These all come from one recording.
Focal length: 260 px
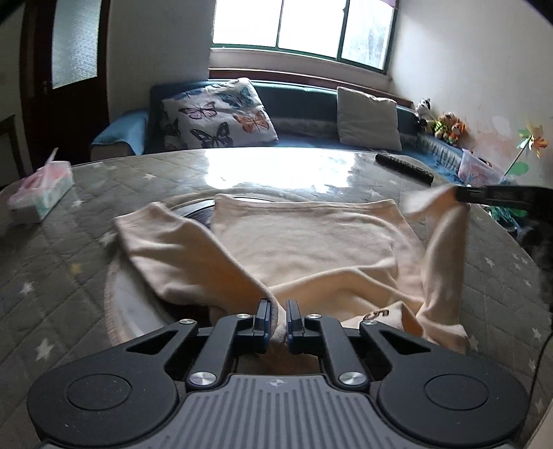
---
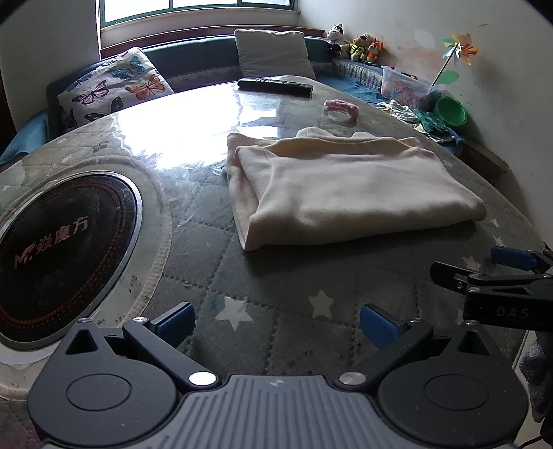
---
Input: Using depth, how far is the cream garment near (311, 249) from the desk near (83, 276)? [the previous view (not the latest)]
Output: 26.4 cm or so.
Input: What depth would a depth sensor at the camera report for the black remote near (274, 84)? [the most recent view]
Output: It's about 47.2 cm away.
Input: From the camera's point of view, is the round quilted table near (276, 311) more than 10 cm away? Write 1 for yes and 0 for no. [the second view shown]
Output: 1
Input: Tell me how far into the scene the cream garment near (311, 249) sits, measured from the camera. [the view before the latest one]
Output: It's about 30.0 cm away.
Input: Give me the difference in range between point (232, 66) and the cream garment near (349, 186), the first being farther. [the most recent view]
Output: 129.6 cm, approximately.
